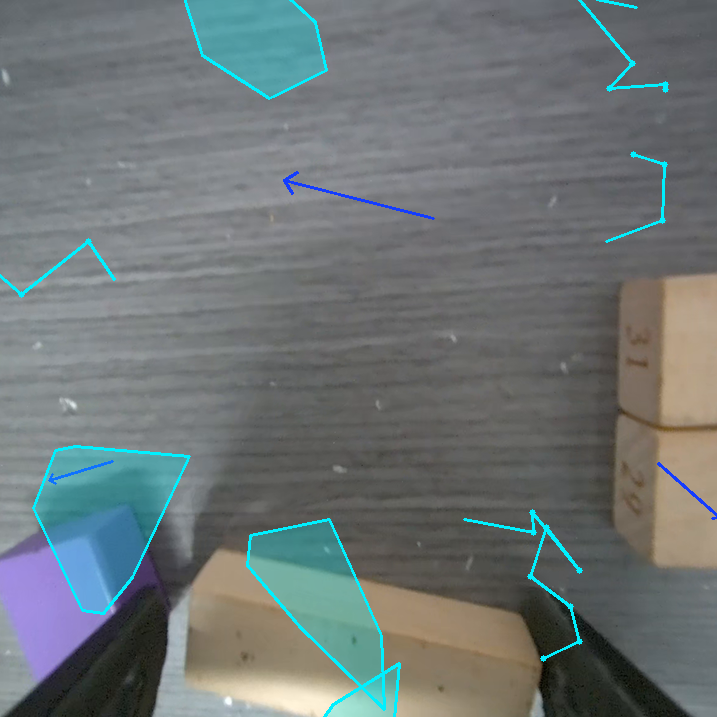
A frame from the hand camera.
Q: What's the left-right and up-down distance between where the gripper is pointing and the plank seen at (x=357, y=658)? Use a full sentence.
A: Pointing the fingers straight at the plank seen at (x=357, y=658) calls for a shift of 3 mm right and 2 mm down.
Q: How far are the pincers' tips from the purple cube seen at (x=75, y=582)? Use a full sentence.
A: The distance from the fingertips to the purple cube seen at (x=75, y=582) is 60 mm.
